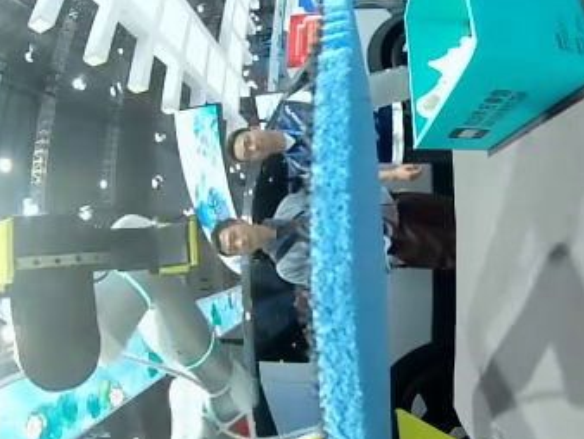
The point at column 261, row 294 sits 2.9 m from the camera.
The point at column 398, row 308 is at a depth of 2.5 m.
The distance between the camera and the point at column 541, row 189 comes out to 0.4 m.
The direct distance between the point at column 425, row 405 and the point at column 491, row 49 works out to 2.6 m.
